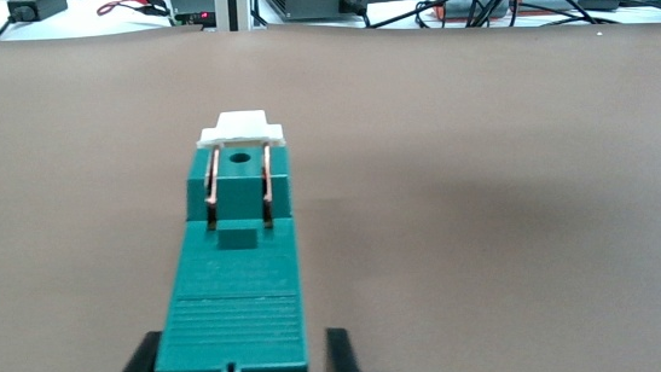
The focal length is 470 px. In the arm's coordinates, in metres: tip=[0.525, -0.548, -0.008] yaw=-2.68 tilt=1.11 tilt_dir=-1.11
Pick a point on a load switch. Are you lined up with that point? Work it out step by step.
Load switch: at (237, 282)
Going straight down, the gripper lands at: (248, 353)
Gap right in the image ≈ -0.003 m
Gap up in the image ≈ 0.005 m
Image right, in the arm's axes = (cos(yaw), sin(yaw)) = (cos(-2.68), sin(-2.68)) = (-0.895, -0.445)
Image up, in the arm's axes = (-sin(yaw), cos(yaw)) = (0.445, -0.895)
Move = gap right × image right + gap up × image up = -0.003 × (-0.895, -0.445) + 0.005 × (0.445, -0.895) = (0.005, -0.003) m
Goal = tip + move = (0.525, -0.548) + (0.005, -0.003) = (0.530, -0.551) m
Length of the move = √(0.005² + (-0.003)²) = 0.006 m
Lined up (within 0.02 m)? 0.006 < 0.02, so yes
